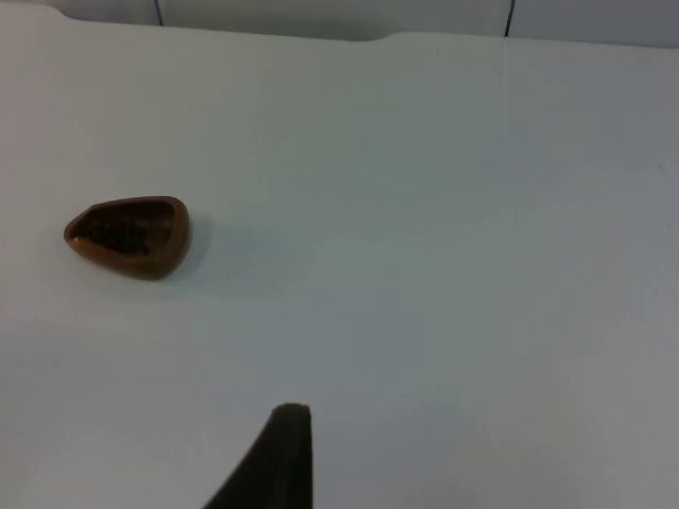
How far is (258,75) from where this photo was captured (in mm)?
676

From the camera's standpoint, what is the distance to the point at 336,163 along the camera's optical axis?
585 millimetres

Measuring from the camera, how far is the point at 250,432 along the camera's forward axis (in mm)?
413

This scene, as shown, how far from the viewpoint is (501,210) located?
0.54 m

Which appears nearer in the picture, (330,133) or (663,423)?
(663,423)

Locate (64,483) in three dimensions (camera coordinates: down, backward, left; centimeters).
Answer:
(12.7, -39.3, 16.5)

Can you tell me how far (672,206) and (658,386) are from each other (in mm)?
187

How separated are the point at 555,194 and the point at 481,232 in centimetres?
8.3

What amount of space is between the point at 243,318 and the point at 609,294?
0.27 metres

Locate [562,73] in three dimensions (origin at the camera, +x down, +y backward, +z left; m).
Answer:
(-0.207, -0.676, -0.233)

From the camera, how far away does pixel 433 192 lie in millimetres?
560

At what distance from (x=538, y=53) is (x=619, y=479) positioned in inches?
18.84

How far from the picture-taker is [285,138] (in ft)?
2.00

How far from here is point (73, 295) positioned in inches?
19.14

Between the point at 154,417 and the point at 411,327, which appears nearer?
the point at 154,417

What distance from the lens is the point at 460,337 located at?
0.46 metres

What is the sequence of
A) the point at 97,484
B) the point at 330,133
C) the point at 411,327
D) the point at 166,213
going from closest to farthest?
the point at 97,484 < the point at 411,327 < the point at 166,213 < the point at 330,133

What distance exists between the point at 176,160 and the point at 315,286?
197 millimetres

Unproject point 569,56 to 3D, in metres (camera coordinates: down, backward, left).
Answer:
(-0.231, -0.697, -0.247)

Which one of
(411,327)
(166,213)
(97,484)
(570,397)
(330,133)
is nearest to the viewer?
(97,484)

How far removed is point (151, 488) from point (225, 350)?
10.4 centimetres

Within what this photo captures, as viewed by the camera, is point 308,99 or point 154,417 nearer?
point 154,417

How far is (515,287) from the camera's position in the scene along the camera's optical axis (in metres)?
0.49
